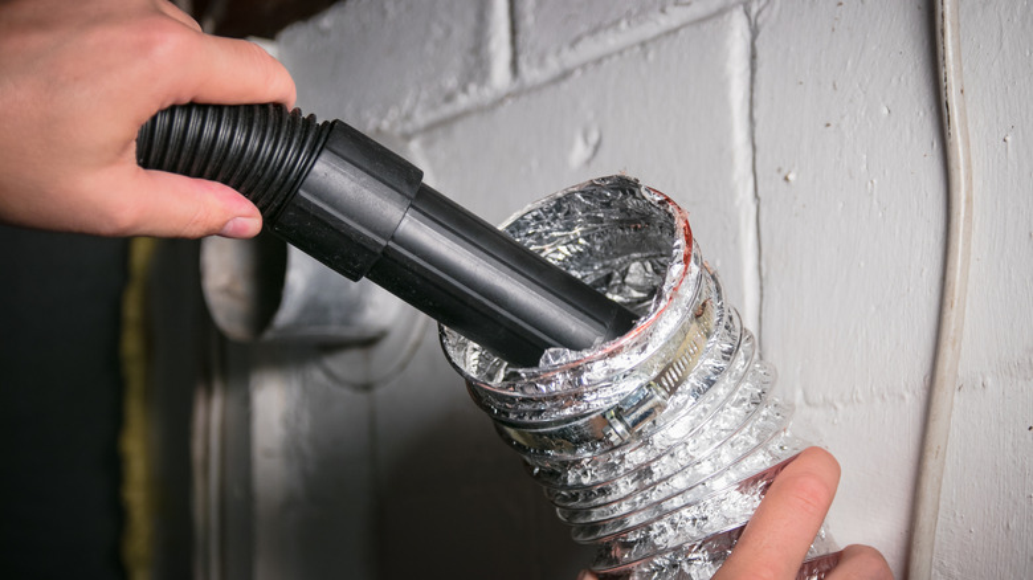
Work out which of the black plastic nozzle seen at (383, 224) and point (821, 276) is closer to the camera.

black plastic nozzle seen at (383, 224)

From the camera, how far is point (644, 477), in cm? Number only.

53.6

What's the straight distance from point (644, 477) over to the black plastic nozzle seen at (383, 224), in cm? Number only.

17.7

